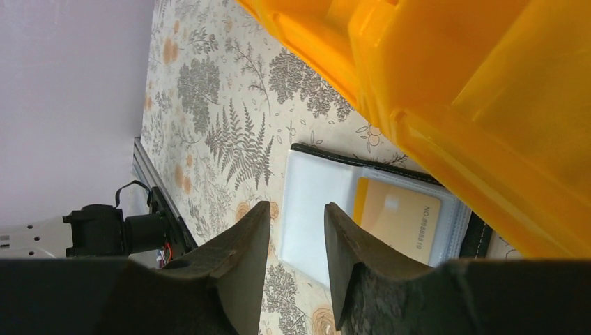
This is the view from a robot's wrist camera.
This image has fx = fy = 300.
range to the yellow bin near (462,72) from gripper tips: 4.1 in
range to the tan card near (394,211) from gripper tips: 2.6 in
